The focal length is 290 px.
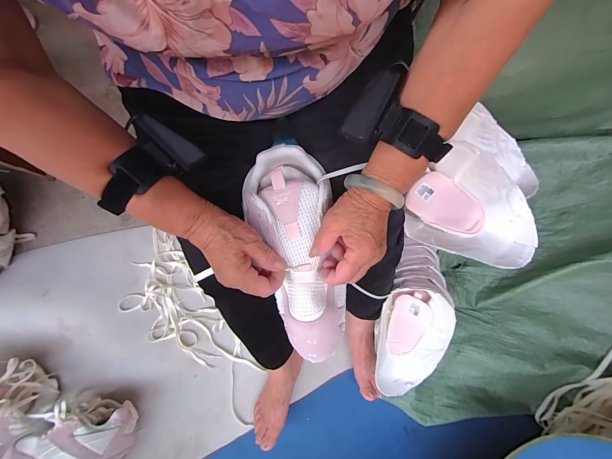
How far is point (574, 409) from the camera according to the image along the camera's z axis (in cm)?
59.4

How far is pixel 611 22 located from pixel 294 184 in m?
0.51

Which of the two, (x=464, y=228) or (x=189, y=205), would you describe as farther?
(x=464, y=228)

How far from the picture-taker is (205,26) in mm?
202

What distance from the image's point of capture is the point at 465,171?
1.520 feet

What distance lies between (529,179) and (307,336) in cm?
48.4

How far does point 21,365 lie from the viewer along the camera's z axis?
60.0 centimetres

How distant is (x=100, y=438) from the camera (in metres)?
0.55

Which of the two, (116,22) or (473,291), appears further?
(473,291)

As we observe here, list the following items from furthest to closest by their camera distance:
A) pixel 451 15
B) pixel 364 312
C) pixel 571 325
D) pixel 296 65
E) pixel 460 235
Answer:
1. pixel 571 325
2. pixel 364 312
3. pixel 460 235
4. pixel 296 65
5. pixel 451 15

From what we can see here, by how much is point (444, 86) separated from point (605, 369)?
28.50 inches

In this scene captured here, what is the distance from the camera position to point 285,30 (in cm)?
21.3

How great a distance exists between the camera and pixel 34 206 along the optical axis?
70.0 centimetres

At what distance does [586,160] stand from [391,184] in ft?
2.22

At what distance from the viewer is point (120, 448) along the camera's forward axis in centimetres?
57.3

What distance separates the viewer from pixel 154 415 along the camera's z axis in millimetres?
664

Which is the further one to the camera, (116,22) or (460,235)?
(460,235)

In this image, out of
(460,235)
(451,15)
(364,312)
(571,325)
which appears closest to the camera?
(451,15)

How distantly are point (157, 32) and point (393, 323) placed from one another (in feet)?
1.87

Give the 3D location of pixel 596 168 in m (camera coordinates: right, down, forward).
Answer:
(0.648, -0.136, 0.643)

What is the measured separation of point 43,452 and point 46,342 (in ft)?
0.69

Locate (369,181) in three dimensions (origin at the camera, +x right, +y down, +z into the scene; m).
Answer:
(0.064, -0.048, 0.288)

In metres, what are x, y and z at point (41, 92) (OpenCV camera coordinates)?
(-0.206, -0.107, 0.224)
